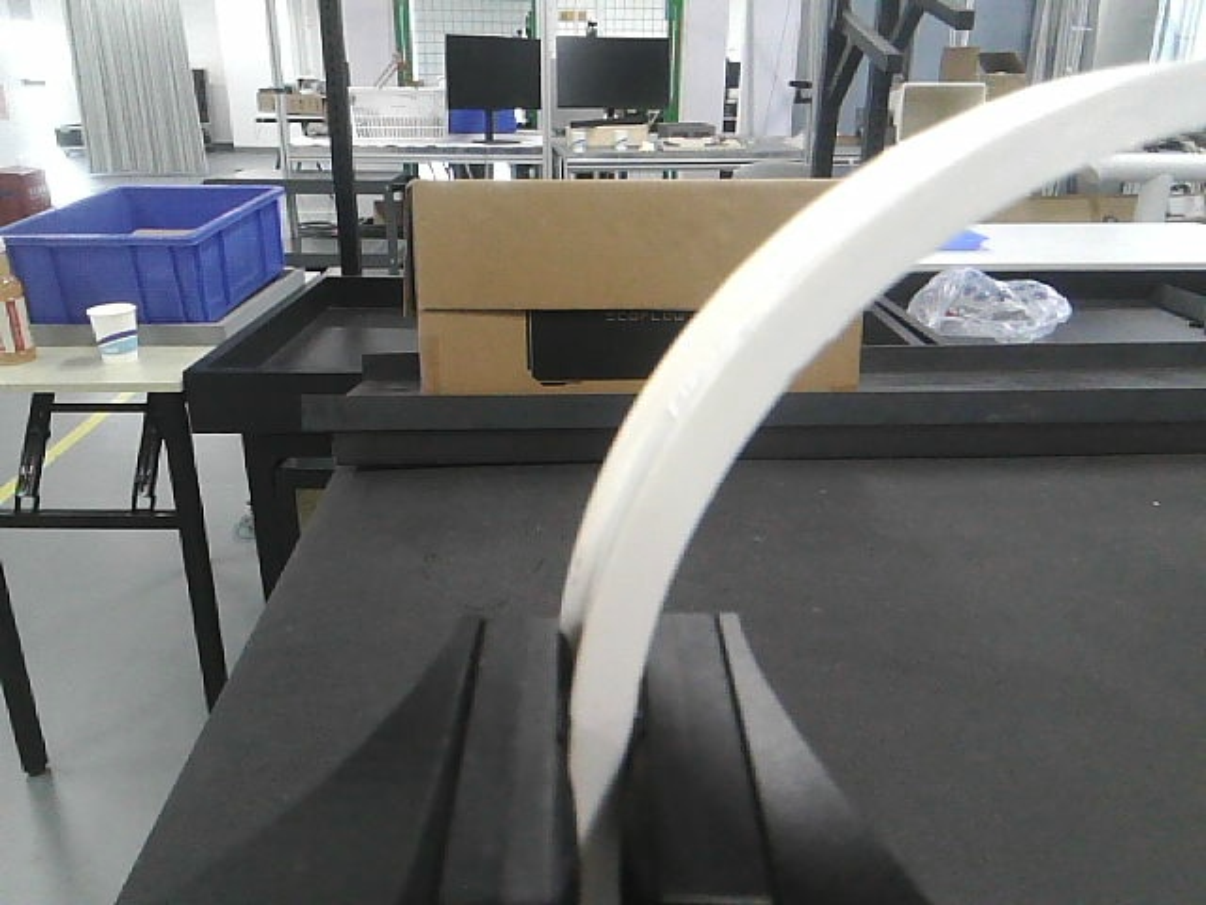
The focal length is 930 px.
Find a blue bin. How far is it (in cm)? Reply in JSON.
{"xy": [142, 246], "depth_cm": 142.4}
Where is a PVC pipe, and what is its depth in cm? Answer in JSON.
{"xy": [754, 321], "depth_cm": 8.5}
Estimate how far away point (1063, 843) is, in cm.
50.7
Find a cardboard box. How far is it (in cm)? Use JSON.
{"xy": [641, 264], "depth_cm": 91.8}
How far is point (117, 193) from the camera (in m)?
1.735
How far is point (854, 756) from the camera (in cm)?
56.7
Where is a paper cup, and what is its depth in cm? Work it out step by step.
Position in the image: (112, 332)
Edges: (110, 304), (121, 362)
Size in pixels = sqrt((121 - 110)^2 + (362 - 304)^2) = 59 px
Physical size: about 8.4 cm
Distance from the camera = focal length * physical size / size in pixels = 930 * 8.4 / 59 = 132.4 cm
